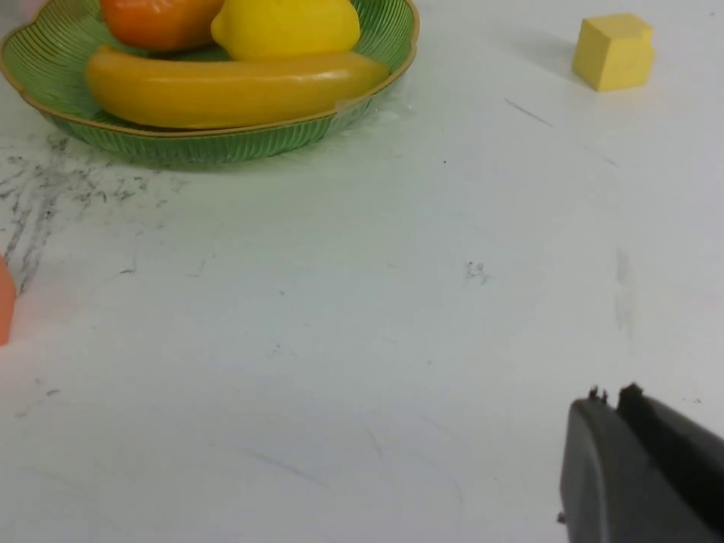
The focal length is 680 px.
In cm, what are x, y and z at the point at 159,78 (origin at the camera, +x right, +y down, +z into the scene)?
(-11.0, -10.5, 37.3)

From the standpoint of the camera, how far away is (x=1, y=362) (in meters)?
0.273

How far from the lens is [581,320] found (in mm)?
292

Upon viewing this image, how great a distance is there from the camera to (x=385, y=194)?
1.174ft

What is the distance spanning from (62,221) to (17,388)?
0.346 feet

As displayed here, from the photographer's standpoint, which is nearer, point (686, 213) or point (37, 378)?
point (37, 378)

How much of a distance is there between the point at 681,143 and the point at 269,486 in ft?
0.985

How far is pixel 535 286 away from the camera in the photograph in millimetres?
307

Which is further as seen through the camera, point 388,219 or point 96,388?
point 388,219

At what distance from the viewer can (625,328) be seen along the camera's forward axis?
0.288m

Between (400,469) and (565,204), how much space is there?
177mm

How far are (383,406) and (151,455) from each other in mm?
86

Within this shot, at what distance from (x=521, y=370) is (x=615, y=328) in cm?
4.8

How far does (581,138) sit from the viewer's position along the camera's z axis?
0.395 m

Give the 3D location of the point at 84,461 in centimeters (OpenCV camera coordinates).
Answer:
(-9.9, 6.7, 24.1)

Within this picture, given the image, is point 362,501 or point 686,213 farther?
point 686,213

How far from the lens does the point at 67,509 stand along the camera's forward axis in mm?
227

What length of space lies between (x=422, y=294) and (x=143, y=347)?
121 mm

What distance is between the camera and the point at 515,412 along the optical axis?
0.257 metres

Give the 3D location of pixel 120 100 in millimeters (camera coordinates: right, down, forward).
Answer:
(-135, -95, 381)

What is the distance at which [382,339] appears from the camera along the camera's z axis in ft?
0.930
